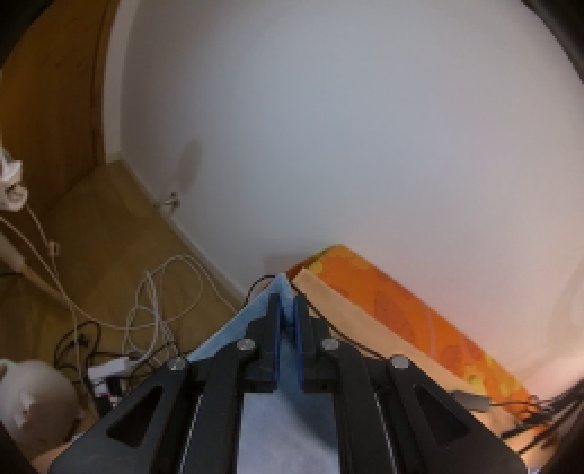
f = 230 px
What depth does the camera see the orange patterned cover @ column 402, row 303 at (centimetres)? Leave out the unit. 23.7
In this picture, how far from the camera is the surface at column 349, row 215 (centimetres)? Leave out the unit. 30.8
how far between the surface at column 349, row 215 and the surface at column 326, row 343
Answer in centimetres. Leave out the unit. 25.3
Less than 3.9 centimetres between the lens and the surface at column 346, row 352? No
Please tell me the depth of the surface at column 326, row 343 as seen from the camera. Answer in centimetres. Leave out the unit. 7.8
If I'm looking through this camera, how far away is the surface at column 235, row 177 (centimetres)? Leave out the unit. 41.1
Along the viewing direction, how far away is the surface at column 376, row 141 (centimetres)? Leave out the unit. 23.7
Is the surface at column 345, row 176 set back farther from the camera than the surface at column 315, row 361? Yes
